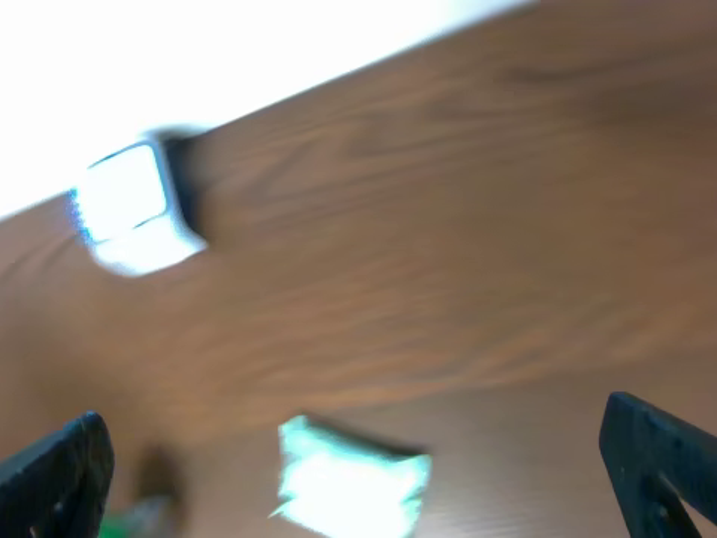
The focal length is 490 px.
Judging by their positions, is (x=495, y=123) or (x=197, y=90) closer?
(x=495, y=123)

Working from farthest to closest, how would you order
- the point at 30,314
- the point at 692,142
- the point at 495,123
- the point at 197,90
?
the point at 30,314, the point at 197,90, the point at 495,123, the point at 692,142

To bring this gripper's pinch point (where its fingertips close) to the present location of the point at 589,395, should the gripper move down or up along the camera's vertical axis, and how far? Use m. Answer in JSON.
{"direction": "down", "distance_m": 0.065}

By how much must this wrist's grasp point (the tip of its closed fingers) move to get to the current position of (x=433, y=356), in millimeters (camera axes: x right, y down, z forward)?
(69, 43, 337)

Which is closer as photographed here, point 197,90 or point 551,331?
point 551,331

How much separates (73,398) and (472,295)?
476 millimetres

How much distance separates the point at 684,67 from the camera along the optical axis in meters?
0.411

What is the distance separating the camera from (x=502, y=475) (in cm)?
39.4

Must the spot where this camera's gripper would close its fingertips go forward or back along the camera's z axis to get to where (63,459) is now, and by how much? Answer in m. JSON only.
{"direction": "back", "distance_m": 0.021}

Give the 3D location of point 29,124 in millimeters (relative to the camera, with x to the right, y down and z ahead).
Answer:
(-351, -154, 502)

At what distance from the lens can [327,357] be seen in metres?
0.465

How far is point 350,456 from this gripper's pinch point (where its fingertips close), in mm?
369

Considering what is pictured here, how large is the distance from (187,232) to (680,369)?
1.586 ft

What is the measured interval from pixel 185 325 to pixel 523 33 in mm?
456

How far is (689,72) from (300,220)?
0.369 meters

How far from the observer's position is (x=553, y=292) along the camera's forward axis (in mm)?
410

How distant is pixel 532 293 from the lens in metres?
0.415

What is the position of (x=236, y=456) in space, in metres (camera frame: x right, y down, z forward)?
(-0.121, 0.186, 0.477)

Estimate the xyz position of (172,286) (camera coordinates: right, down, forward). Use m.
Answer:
(-0.212, 0.020, 0.546)

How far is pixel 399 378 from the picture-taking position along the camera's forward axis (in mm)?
438

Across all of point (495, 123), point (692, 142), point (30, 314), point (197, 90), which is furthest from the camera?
point (30, 314)

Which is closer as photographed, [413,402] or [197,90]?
[413,402]

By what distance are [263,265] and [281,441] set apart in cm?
17.8

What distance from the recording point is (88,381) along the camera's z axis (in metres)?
0.560

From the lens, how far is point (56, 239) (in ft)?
2.060

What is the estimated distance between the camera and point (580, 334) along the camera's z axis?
39.7 cm

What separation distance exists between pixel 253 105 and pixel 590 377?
0.438 meters
